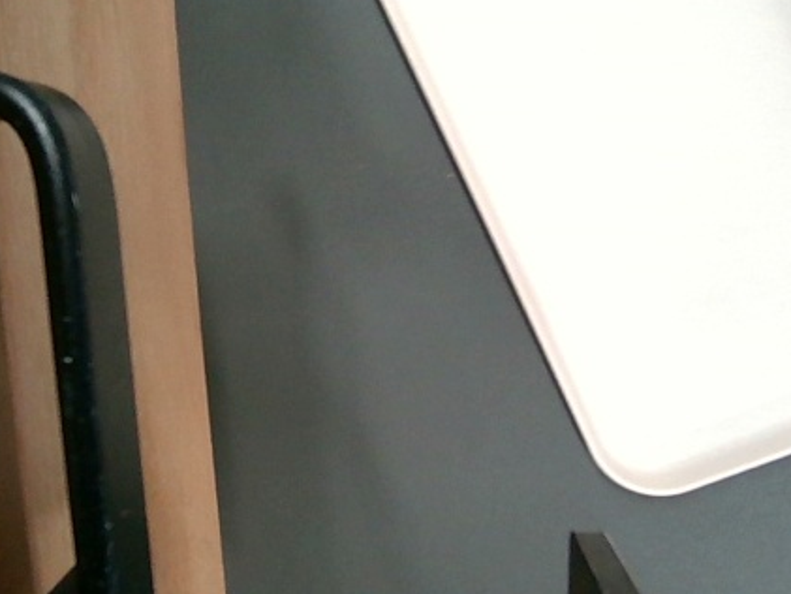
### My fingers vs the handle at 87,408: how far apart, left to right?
Left 38 mm

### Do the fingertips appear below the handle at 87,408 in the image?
Yes

